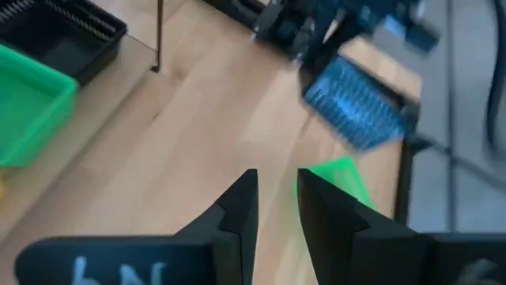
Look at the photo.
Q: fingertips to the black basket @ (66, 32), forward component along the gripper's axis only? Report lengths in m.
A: 0.304 metres
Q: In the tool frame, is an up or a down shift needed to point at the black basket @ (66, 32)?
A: Up
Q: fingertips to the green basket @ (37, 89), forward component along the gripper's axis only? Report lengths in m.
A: 0.223 metres
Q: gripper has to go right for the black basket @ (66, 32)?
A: No
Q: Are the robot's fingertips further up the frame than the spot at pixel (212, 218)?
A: Yes
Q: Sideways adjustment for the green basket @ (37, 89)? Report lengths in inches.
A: 11.2 inches to the left
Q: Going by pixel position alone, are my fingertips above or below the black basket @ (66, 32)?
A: Below
